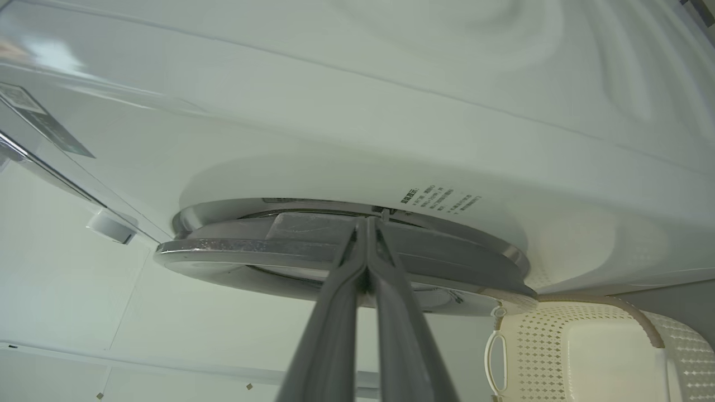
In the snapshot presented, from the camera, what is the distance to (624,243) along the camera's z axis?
0.704ft

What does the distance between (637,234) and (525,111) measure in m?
0.132

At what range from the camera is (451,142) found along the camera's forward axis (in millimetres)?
156

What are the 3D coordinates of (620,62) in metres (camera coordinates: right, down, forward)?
(0.237, -0.143, 0.232)

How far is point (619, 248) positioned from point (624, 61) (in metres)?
0.171

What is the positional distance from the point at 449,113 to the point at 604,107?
13.8cm

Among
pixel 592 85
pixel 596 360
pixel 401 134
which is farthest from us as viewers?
pixel 596 360

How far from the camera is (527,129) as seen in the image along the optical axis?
172 millimetres

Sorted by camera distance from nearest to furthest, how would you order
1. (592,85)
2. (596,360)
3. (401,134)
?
(401,134) → (592,85) → (596,360)

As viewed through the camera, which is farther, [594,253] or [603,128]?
[594,253]

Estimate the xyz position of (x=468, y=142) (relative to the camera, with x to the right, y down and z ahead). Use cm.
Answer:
(6.5, -4.7, 15.9)

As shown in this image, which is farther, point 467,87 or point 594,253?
point 594,253

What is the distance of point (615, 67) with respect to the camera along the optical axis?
0.228 metres

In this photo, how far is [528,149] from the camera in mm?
166

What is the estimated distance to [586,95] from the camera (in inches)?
7.88

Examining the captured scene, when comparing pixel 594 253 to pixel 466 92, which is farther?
pixel 594 253

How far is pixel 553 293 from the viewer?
389 mm

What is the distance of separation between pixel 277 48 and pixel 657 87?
327 millimetres

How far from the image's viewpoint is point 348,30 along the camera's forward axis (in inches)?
6.80

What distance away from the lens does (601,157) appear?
17.7cm

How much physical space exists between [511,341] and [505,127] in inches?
19.56

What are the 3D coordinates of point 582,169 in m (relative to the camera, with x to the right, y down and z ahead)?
(0.144, -0.033, 0.170)

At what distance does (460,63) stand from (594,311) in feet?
1.329
